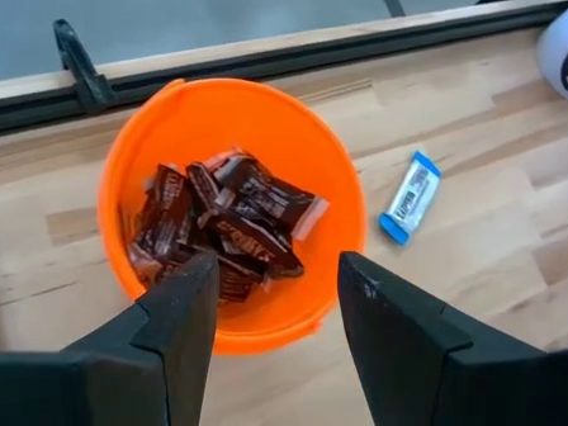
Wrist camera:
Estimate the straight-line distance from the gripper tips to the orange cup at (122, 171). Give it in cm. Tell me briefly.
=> Measured from the fingertips, the orange cup at (122, 171) is 14.6 cm away.
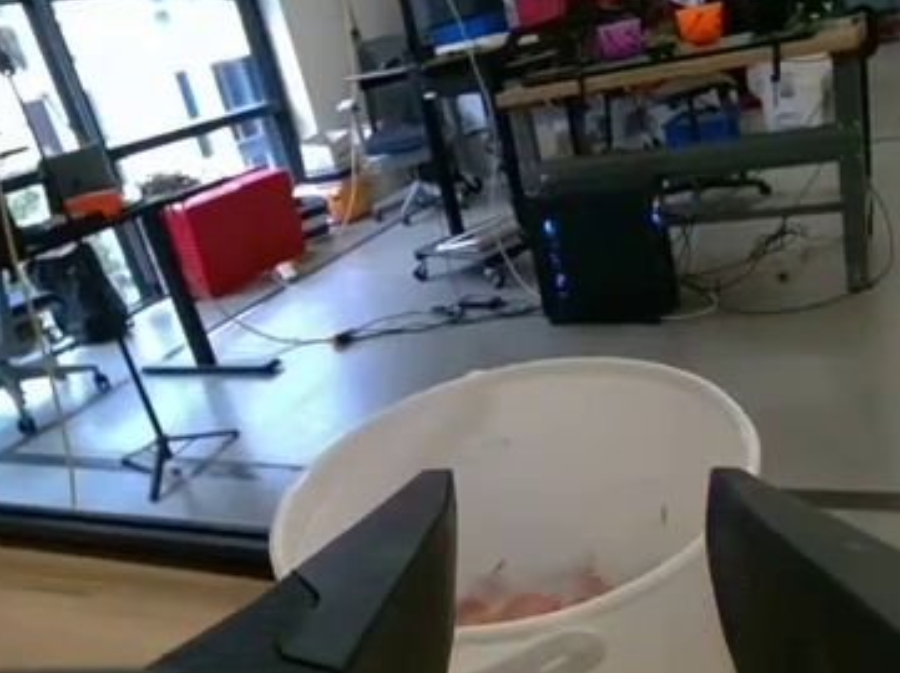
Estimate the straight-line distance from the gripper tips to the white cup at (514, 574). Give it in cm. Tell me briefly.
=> Measured from the fingertips, the white cup at (514, 574) is 19.8 cm away.
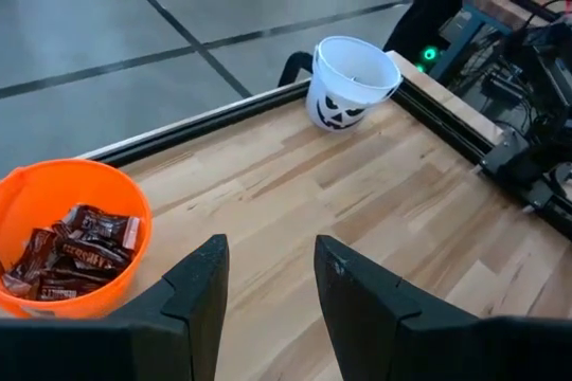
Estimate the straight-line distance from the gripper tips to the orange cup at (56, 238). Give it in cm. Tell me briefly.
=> Measured from the fingertips, the orange cup at (56, 238) is 27.3 cm away.
